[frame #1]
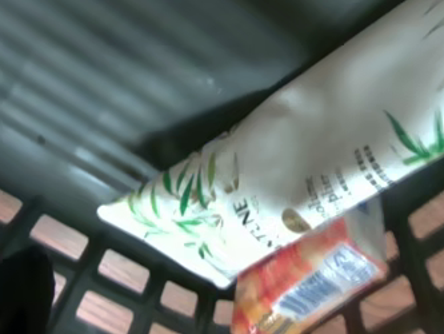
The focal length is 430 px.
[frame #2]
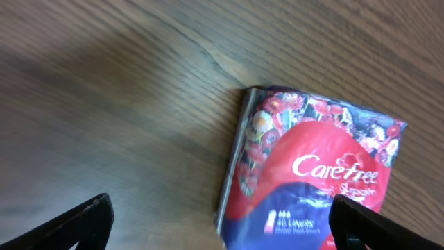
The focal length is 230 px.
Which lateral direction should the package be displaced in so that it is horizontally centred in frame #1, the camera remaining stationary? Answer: left
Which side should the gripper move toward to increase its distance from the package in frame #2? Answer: left
